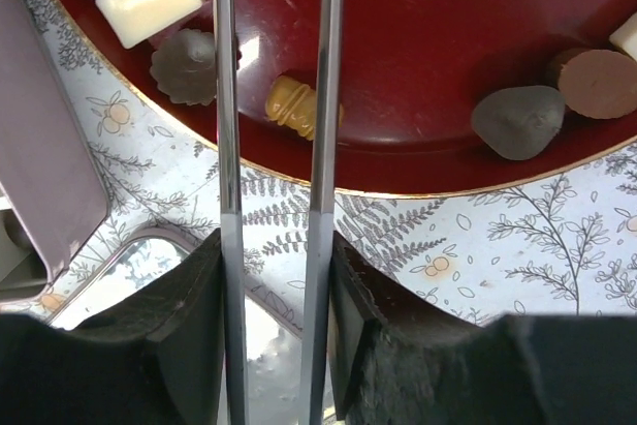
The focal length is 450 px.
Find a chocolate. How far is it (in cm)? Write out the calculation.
Pixel: (599, 79)
Edges: (597, 118), (600, 50)
Size in pixels = √((600 - 597)² + (118 - 50)²) = 68 px
Actual size ≈ 2.6 cm
Depth = focal length × actual size / size in pixels = 450 × 2.6 / 68 = 17.2 cm
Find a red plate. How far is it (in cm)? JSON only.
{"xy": [471, 0], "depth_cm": 17.1}
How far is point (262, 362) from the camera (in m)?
0.269
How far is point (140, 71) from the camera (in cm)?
17.6
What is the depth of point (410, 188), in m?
0.186
